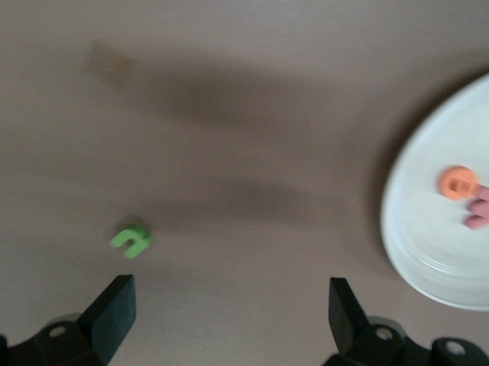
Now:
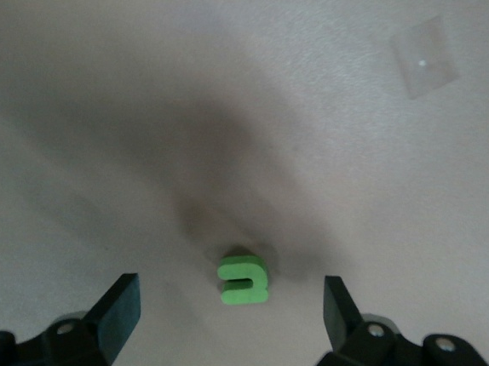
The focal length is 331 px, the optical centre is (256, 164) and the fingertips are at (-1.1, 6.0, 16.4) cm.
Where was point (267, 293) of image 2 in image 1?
[147, 241]
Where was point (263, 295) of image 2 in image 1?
[146, 243]
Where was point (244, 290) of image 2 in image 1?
[133, 245]
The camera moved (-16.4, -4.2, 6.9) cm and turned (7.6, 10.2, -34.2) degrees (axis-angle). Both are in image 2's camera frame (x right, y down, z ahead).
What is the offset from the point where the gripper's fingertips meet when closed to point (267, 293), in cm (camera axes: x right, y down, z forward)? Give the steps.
Same point in image 1: (147, 241)
Lens distortion: small
Corrected for the turn = (147, 241) rotated by (-7.6, -10.2, 34.2) degrees = (34, 192)
Shift in x = 34 − 267 = -233 px
Pixels from centre = 34 − 256 = -222 px
Depth = (focal length × move right − pixels from centre × move ahead) / shift = (331 × (-16.4) − (-222) × 6.9) / (-233) = (-5428.4 − (-1531.8)) / (-233) = -3896.6 / (-233) = 16.7 cm
Right of the camera = (x − centre x) × depth / focal length = (267 − 256) × 16.7 / 331 = 0.6 cm
Down from the camera = (y − centre y) × depth / focal length = (293 − 164) × 16.7 / 331 = 6.5 cm
Offset = (right, down, depth) − fingertips = (0.6, 6.5, 16.7) − (-1.1, 6.0, 16.4) = (1.7, 0.5, 0.3) cm
Between the fingers? yes
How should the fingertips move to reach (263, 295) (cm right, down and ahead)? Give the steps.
Same point in image 1: (146, 243)
Lens distortion: small
Corrected for the turn = (146, 243) rotated by (-7.6, -10.2, 34.2) degrees = (32, 193)
Shift in x = 32 − 263 = -231 px
Pixels from centre = 32 − 256 = -224 px
Depth = (focal length × move right − pixels from centre × move ahead) / shift = (331 × (-16.4) − (-224) × 6.9) / (-231) = (-5428.4 − (-1545.6)) / (-231) = -3882.8 / (-231) = 16.8 cm
Right of the camera = (x − centre x) × depth / focal length = (263 − 256) × 16.8 / 331 = 0.4 cm
Down from the camera = (y − centre y) × depth / focal length = (295 − 164) × 16.8 / 331 = 6.6 cm
Offset = (right, down, depth) − fingertips = (0.4, 6.6, 16.8) − (-1.1, 6.0, 16.4) = (1.5, 0.6, 0.4) cm
Between the fingers? yes
